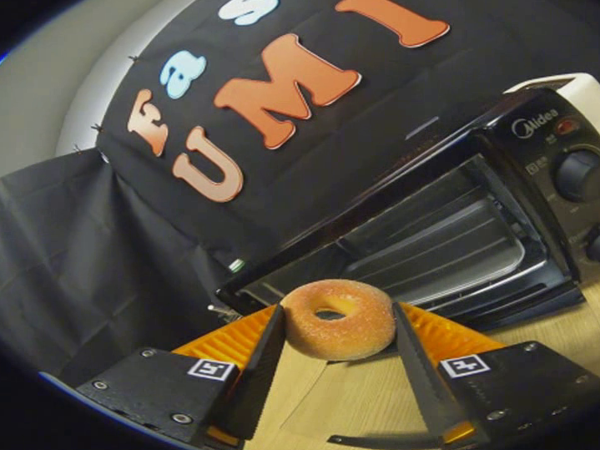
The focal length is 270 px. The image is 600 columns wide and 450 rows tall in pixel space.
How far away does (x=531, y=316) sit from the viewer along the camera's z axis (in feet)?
0.47

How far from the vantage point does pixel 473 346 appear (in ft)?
0.26

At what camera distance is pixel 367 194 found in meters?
0.16

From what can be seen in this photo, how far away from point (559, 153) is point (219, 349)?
0.645 ft

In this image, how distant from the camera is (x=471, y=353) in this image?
0.08m

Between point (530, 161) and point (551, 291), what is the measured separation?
0.413 ft

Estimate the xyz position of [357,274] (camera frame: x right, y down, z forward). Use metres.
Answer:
(0.077, 0.078, 0.356)

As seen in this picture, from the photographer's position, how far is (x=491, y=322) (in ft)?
0.57

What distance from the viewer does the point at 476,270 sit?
18.7 cm

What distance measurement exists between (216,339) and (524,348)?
0.12 m

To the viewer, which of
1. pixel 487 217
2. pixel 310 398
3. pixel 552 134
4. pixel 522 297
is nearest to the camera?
pixel 552 134

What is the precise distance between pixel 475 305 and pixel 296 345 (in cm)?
15.3

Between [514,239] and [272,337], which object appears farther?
[514,239]

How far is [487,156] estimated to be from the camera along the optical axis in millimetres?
111

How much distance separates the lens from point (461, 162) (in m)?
0.12

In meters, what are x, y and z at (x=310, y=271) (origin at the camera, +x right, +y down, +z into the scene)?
(0.013, 0.076, 0.375)

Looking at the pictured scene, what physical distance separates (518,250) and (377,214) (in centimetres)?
12.5

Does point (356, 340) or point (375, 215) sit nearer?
point (356, 340)

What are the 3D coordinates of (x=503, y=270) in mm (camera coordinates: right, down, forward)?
(156, 45, 163)

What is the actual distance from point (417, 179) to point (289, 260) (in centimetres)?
12.5

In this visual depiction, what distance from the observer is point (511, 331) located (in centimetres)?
16.0

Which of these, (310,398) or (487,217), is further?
(310,398)

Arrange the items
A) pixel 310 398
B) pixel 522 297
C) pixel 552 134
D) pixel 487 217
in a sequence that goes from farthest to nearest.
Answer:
1. pixel 310 398
2. pixel 487 217
3. pixel 522 297
4. pixel 552 134
